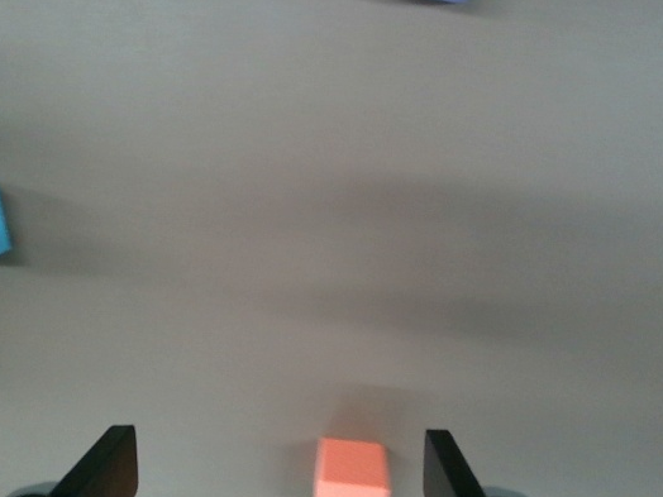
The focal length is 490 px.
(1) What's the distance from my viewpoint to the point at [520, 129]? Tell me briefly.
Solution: The point at [520, 129] lies at roughly 383 mm from the camera.
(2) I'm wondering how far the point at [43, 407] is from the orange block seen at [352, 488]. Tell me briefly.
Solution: Between the orange block seen at [352, 488] and the point at [43, 407], the distance is 306 mm.
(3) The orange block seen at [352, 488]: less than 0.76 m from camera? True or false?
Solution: True.
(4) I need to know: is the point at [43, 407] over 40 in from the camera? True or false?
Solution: False.
